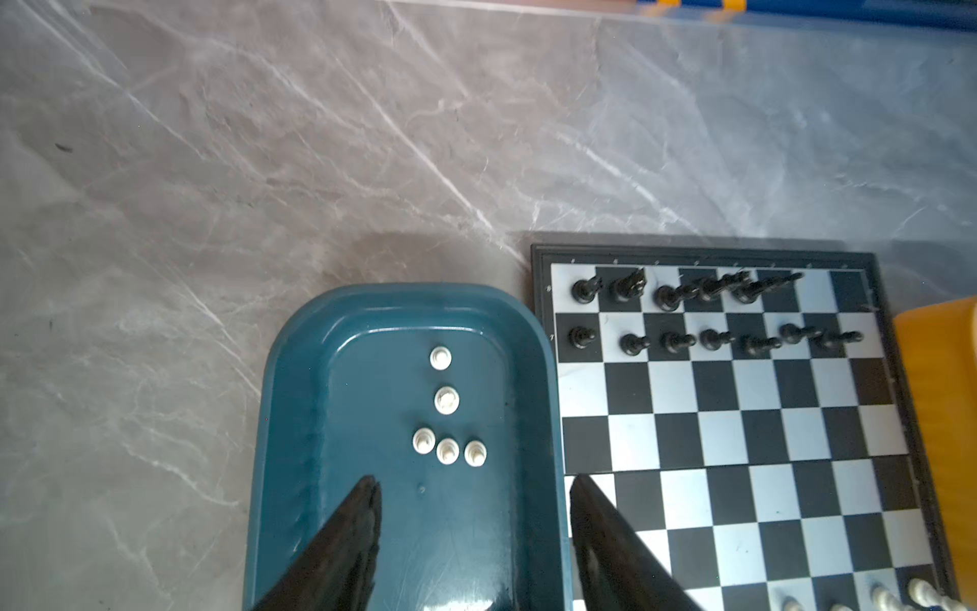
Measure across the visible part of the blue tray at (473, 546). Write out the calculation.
Actual size ≈ 16.4 cm
Edges: (256, 447), (560, 447)
Size in pixels = 560 - 256 = 304 px
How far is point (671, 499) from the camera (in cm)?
24.3
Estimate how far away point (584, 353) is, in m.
0.257
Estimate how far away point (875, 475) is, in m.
0.265
